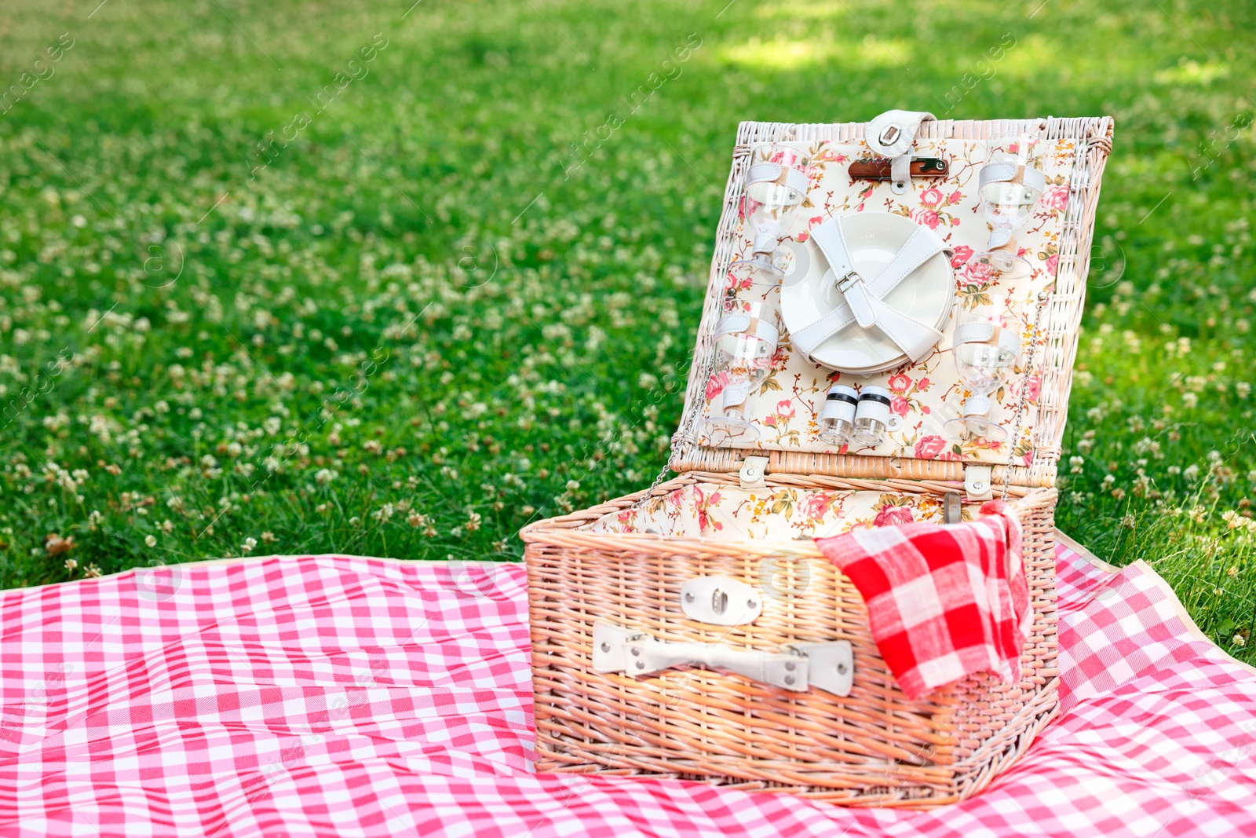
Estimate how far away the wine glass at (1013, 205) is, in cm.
262.7
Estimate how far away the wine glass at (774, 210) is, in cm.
286.9
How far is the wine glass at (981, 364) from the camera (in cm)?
258.4
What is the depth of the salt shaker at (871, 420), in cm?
262.3
